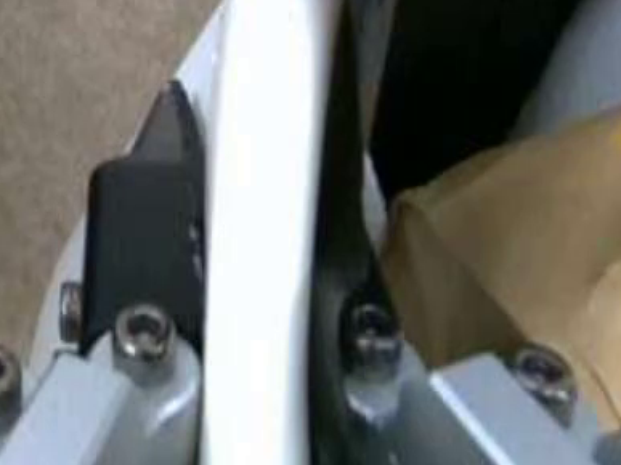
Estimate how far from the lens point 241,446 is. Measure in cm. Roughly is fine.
I'd estimate 9 cm.
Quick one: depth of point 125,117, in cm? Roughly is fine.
50 cm, roughly.
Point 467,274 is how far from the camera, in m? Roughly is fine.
That's 0.15 m.
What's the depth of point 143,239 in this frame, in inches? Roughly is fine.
Around 4 in.
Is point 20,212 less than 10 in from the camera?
no
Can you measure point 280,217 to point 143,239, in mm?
Estimated: 19 mm.
